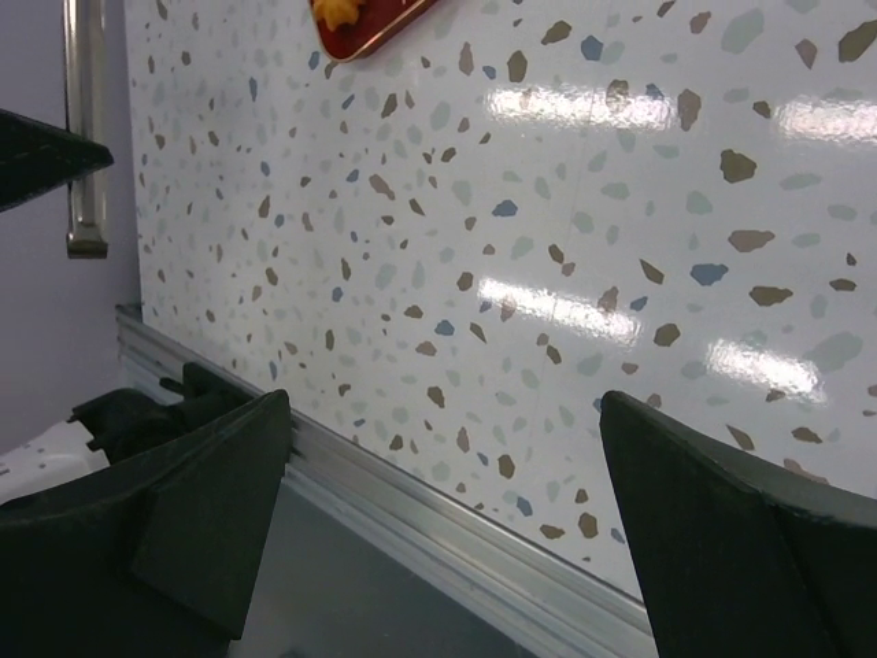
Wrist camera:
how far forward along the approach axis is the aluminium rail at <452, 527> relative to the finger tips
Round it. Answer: 8 centimetres
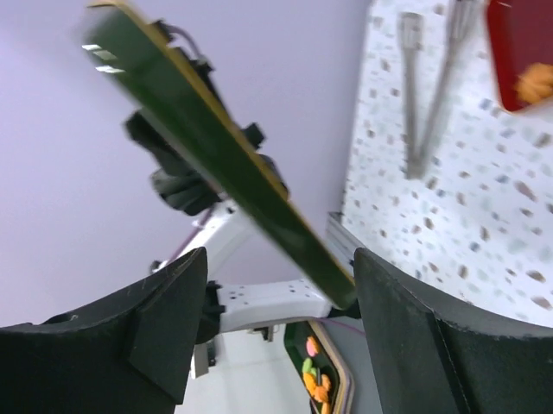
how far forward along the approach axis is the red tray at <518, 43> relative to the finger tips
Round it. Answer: 33 centimetres
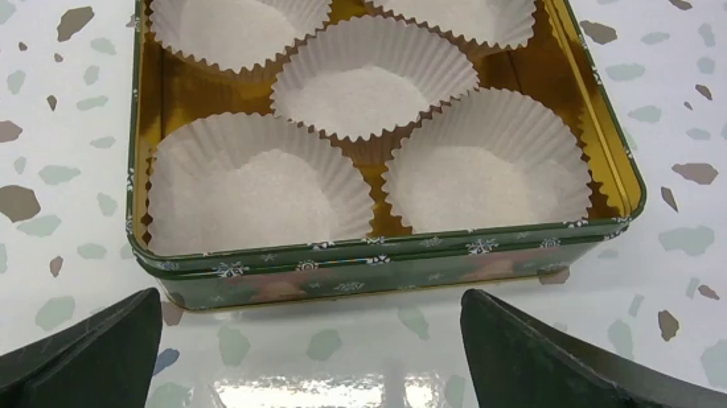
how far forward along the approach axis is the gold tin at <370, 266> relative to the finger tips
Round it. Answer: 2 centimetres
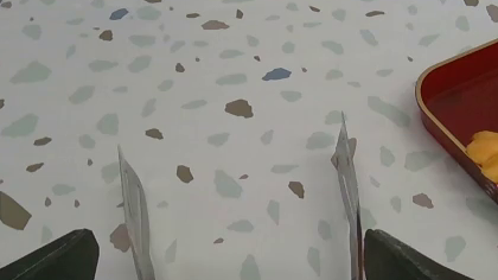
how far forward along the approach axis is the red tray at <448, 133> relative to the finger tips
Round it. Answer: 10 centimetres
